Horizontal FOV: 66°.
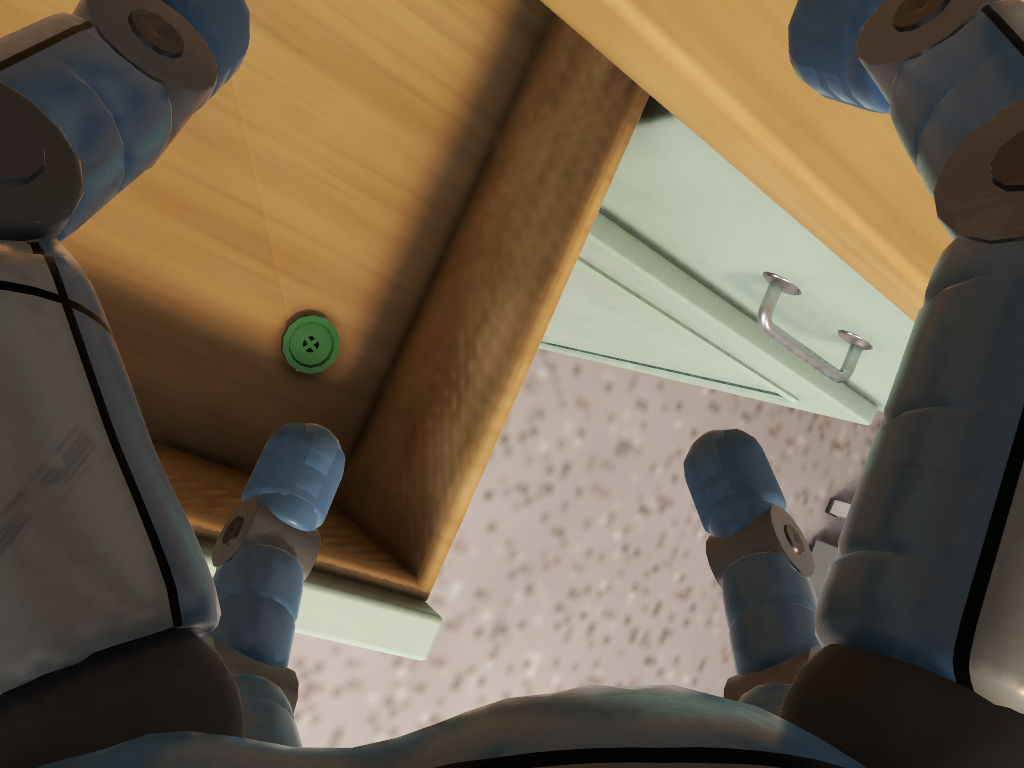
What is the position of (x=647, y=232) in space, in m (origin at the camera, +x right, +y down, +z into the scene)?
(0.082, -0.092, 0.479)

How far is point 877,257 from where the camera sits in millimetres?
330

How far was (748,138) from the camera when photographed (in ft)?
0.919

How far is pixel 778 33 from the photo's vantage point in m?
0.272

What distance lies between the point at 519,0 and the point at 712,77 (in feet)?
0.612

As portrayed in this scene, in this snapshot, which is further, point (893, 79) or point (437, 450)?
point (437, 450)

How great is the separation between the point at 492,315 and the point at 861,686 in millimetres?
304

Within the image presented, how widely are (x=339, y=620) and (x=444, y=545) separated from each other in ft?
0.166

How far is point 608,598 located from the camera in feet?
4.748

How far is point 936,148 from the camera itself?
6.8 cm

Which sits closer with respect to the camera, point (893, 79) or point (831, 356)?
point (893, 79)

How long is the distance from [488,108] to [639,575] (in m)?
1.207

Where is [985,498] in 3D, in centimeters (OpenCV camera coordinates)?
(2.8, 0.7, 4.7)

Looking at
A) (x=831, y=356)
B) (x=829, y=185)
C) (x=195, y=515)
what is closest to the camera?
(x=195, y=515)

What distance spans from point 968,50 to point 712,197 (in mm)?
330

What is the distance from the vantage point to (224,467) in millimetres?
365

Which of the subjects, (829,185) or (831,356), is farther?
(831,356)

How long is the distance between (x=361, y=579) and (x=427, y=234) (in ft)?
0.604

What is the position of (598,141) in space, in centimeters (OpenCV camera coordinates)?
(3.6, -10.2, 33.2)

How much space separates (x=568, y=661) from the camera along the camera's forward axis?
142.2 centimetres

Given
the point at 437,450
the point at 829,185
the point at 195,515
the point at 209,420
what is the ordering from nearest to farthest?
the point at 195,515, the point at 829,185, the point at 437,450, the point at 209,420

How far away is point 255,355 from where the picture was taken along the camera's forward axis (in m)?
0.368

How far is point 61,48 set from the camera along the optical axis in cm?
6.8
